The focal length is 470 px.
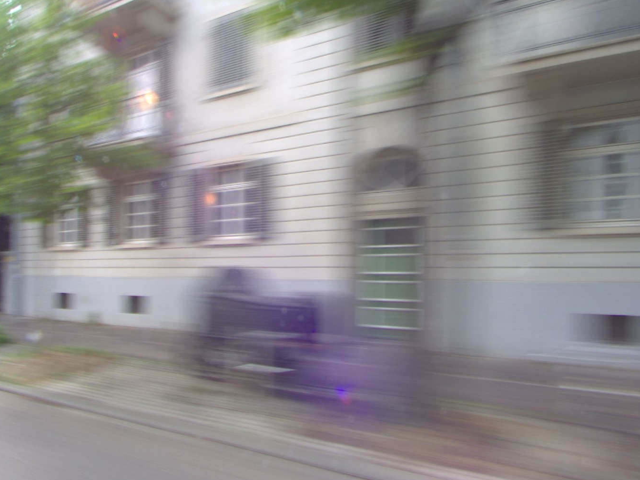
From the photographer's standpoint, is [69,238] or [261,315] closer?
[261,315]

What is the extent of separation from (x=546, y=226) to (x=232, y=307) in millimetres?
5362

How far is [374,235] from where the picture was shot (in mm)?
9771

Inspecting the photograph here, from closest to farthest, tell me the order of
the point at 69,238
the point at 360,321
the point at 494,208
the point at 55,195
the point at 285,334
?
the point at 285,334 < the point at 55,195 < the point at 494,208 < the point at 360,321 < the point at 69,238

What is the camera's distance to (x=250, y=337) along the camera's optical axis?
193 inches

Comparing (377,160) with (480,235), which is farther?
(377,160)

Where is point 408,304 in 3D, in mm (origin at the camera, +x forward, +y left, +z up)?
(4296, -784, -564)

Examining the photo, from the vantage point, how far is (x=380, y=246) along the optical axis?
967 centimetres

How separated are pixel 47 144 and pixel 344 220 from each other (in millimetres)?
5466

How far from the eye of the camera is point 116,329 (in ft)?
36.7

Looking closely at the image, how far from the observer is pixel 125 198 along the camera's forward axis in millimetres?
12274

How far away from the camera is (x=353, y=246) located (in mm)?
9646

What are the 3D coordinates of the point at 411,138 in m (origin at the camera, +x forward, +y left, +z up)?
(4.41, -0.81, 0.88)

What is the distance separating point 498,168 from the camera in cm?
841

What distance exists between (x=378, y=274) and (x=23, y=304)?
11509mm

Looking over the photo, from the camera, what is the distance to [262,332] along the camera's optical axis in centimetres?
528

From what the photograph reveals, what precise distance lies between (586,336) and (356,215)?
4373 millimetres

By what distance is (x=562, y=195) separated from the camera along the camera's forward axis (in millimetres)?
7896

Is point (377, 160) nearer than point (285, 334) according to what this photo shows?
No

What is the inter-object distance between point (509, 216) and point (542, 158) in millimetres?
996

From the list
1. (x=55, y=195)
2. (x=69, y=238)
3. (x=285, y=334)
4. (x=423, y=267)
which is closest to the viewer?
(x=423, y=267)

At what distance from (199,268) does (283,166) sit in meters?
3.10

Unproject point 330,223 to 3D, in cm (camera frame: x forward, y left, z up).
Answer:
(945, -19, 32)
